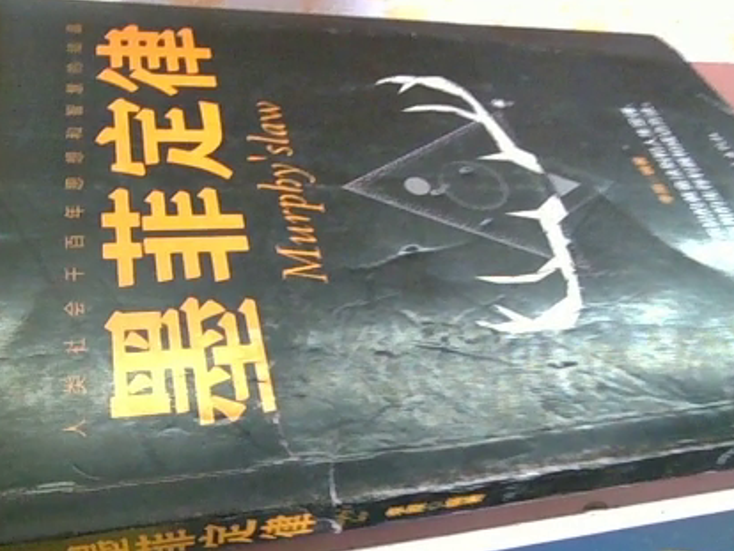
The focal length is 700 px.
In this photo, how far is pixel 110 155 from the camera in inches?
5.77

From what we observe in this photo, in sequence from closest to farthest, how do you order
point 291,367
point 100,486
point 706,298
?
1. point 100,486
2. point 291,367
3. point 706,298

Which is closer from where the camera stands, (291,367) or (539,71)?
(291,367)

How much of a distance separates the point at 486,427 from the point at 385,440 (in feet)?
0.060

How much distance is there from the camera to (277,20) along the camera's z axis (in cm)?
20.0

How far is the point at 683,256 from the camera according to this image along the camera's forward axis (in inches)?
6.27

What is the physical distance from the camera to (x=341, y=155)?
16.2cm

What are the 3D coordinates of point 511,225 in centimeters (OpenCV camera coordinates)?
(3.2, -1.1, 15.5)

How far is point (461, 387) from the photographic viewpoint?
0.123 metres

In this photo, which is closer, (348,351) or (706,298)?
(348,351)

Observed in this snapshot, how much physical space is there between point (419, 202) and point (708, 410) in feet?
0.233

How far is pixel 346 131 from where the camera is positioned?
16.8cm

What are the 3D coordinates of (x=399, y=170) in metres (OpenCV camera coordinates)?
(0.007, -0.024, 0.162)

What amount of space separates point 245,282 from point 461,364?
43 millimetres

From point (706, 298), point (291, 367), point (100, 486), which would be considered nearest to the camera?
point (100, 486)

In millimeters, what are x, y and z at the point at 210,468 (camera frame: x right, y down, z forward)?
(-24, 29, 103)

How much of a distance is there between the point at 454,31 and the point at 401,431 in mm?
141

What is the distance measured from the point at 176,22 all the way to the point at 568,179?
110 mm

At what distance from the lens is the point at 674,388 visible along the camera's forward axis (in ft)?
0.433

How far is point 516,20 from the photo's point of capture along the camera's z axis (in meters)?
0.516

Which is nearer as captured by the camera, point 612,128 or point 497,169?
point 497,169

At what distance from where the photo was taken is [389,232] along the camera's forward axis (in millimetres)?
147

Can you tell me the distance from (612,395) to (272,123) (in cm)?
9.6
